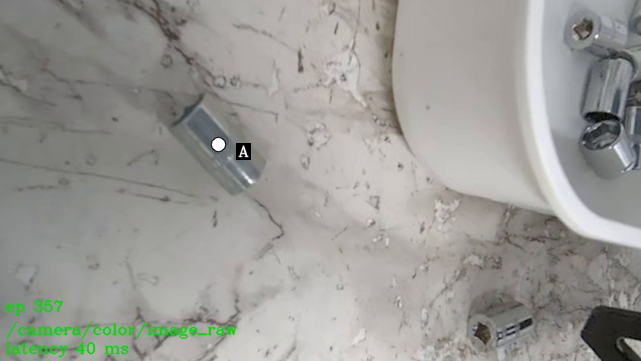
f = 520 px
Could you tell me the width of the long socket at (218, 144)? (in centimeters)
1.4
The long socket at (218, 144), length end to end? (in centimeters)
2.6
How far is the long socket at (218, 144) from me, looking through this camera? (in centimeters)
13.4
